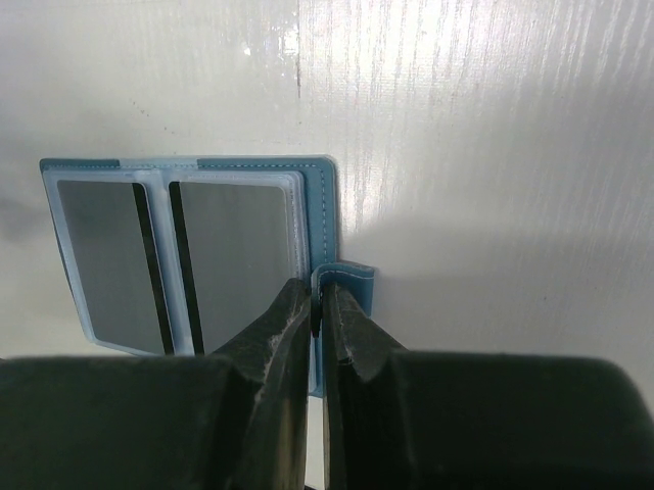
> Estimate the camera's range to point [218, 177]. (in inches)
6.1 in.
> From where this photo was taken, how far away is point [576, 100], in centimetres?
I'd say 11.0 cm.
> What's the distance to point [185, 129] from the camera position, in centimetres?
Somewhere near 16.2 cm.
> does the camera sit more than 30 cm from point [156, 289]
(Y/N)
N
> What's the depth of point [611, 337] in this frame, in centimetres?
Close to 12.5 cm.
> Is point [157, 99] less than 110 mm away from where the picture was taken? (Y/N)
N
